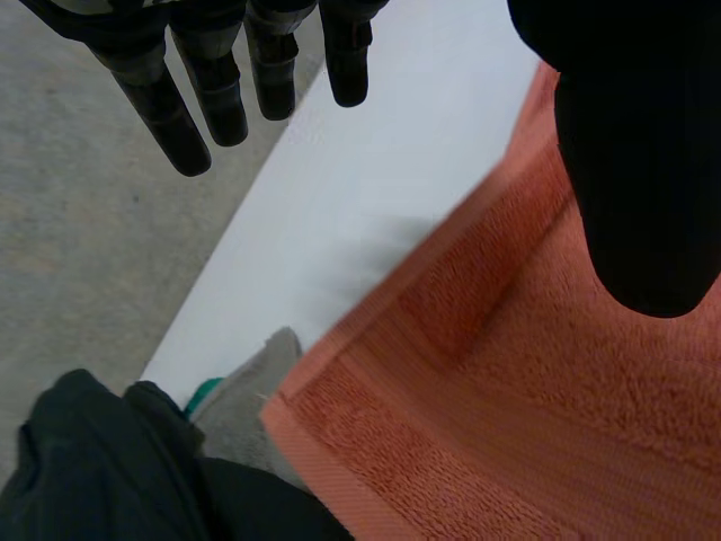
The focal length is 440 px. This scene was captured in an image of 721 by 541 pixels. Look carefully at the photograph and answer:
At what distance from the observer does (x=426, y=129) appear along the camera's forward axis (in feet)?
1.103

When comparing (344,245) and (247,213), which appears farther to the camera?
(247,213)

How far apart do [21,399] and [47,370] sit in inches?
1.41

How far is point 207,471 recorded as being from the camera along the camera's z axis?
21.8cm

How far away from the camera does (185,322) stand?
48.7 cm

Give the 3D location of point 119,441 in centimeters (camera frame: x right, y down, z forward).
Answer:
(-11.8, 8.1, 21.3)

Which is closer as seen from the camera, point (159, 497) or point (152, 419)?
point (159, 497)

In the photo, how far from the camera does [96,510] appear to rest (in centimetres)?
18.5

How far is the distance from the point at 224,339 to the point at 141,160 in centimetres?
22.1

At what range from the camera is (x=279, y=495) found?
189mm

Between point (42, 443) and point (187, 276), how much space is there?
0.300m

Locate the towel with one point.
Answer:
(486, 382)

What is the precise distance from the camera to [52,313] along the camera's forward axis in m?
0.448

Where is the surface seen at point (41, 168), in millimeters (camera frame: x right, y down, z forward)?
(-308, -102, 421)

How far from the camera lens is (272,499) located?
0.187m

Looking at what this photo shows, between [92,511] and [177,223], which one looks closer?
[92,511]

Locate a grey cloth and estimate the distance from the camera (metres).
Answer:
(243, 396), 0.258 metres

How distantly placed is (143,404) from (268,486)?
0.121 meters

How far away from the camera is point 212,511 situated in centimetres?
18.7
